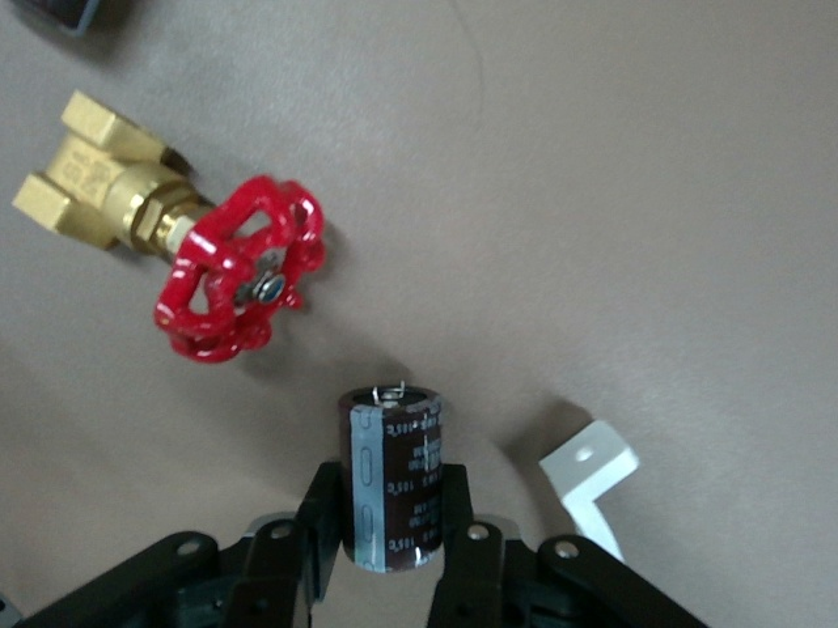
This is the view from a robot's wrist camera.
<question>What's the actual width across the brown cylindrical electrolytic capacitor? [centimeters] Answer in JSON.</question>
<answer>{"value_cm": 2.7}</answer>
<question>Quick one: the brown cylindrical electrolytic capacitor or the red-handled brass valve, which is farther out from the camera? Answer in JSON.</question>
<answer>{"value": "brown cylindrical electrolytic capacitor"}</answer>
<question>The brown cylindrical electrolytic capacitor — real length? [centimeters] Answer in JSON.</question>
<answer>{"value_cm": 5.0}</answer>
